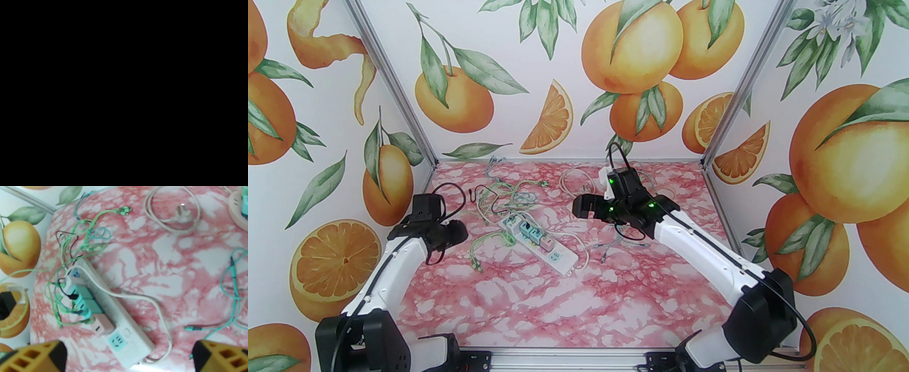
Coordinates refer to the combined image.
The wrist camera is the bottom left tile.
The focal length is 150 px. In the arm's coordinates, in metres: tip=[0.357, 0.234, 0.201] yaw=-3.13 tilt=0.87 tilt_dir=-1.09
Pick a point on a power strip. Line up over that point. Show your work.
Power strip: pixel (134, 336)
Where the gripper would land: (181, 330)
Error right in the picture ≈ -0.086 m
Error up in the picture ≈ -0.009 m
Picture right, in the arm's axes = (cos(yaw), sin(yaw)) = (cos(-3.13), sin(-3.13)) = (-1.000, -0.012)
Picture up, in the arm's axes = (-sin(yaw), cos(yaw)) = (0.012, -1.000)
Move = error right × picture right + error up × picture up = -0.086 × (-1.000, -0.012) + (-0.009) × (0.012, -1.000) = (0.086, 0.010) m
New position = tip + move = (0.357, 0.234) + (0.086, 0.010) = (0.443, 0.244) m
Distance to move = √(0.086² + 0.010²) = 0.087 m
Lined up to begin with (within 0.02 m)? 0.087 ≥ 0.02, so no
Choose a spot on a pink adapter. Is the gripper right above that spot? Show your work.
Pink adapter: pixel (101, 325)
Where the gripper would land: (181, 330)
Error right in the picture ≈ -0.130 m
Error up in the picture ≈ 0.014 m
Picture right, in the arm's axes = (cos(yaw), sin(yaw)) = (cos(-3.13), sin(-3.13)) = (-1.000, -0.012)
Picture up, in the arm's axes = (-sin(yaw), cos(yaw)) = (0.012, -1.000)
Move = error right × picture right + error up × picture up = -0.130 × (-1.000, -0.012) + 0.014 × (0.012, -1.000) = (0.130, -0.012) m
New position = tip + move = (0.357, 0.234) + (0.130, -0.012) = (0.487, 0.222) m
Distance to move = √(0.130² + (-0.012)²) = 0.131 m
Lined up (within 0.02 m)? 0.131 ≥ 0.02, so no
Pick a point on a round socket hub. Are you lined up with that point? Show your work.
Round socket hub: pixel (246, 221)
Where the gripper would land: (181, 330)
Error right in the picture ≈ 0.172 m
Error up in the picture ≈ 0.186 m
Picture right, in the arm's axes = (cos(yaw), sin(yaw)) = (cos(-3.13), sin(-3.13)) = (-1.000, -0.012)
Picture up, in the arm's axes = (-sin(yaw), cos(yaw)) = (0.012, -1.000)
Move = error right × picture right + error up × picture up = 0.172 × (-1.000, -0.012) + 0.186 × (0.012, -1.000) = (-0.170, -0.188) m
New position = tip + move = (0.357, 0.234) + (-0.170, -0.188) = (0.187, 0.046) m
Distance to move = √((-0.170)² + (-0.188)²) = 0.253 m
Lined up (within 0.02 m)? 0.253 ≥ 0.02, so no
